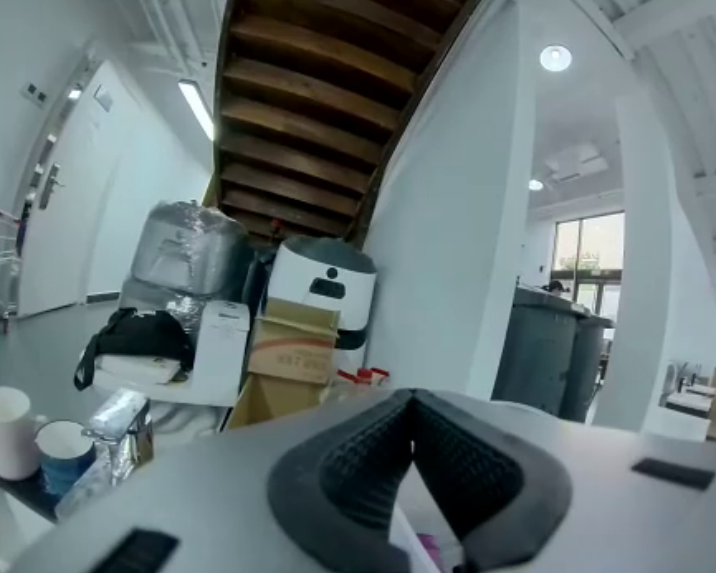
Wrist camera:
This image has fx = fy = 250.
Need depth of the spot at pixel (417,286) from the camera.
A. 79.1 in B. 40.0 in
B
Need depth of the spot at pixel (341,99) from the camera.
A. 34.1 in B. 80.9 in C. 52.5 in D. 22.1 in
C
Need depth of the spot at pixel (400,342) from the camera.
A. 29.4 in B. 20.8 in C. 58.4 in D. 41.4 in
D
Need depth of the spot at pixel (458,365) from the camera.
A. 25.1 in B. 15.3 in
A
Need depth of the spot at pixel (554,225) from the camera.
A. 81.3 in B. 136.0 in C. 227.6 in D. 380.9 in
C
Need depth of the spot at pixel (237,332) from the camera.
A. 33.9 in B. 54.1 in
A
